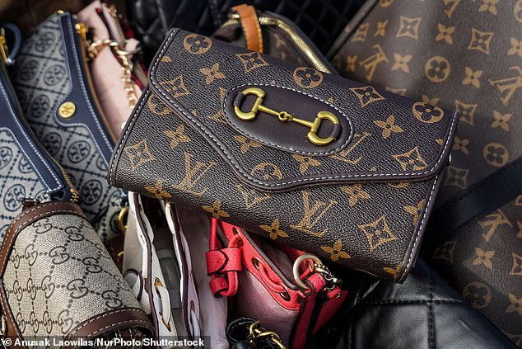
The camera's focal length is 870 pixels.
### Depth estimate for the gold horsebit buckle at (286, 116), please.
Estimated at 55.2 cm.

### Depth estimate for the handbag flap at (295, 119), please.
Estimated at 55.4 cm.

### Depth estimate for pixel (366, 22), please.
Estimated at 67.4 cm.

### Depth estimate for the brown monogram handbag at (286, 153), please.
Estimated at 55.0 cm.

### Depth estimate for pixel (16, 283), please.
Estimated at 57.1 cm.

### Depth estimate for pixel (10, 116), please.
Estimated at 63.5 cm.

